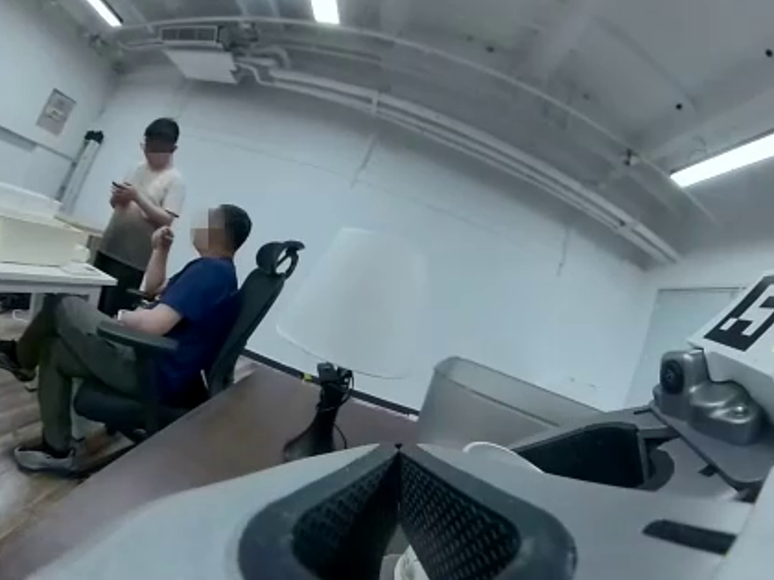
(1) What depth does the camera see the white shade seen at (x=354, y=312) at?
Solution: About 12.7 inches.
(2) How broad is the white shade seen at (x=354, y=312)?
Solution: About 6.2 inches.
